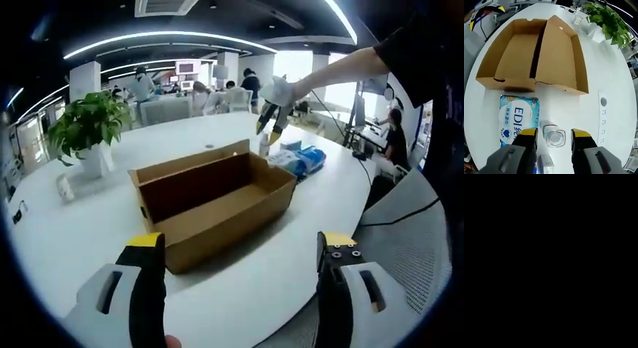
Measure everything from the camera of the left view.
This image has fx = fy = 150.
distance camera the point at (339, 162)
0.591 meters
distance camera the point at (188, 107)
1.136 meters
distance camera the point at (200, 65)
2.909 meters
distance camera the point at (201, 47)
4.393 meters
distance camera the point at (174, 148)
0.605 meters
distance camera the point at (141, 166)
0.475 meters
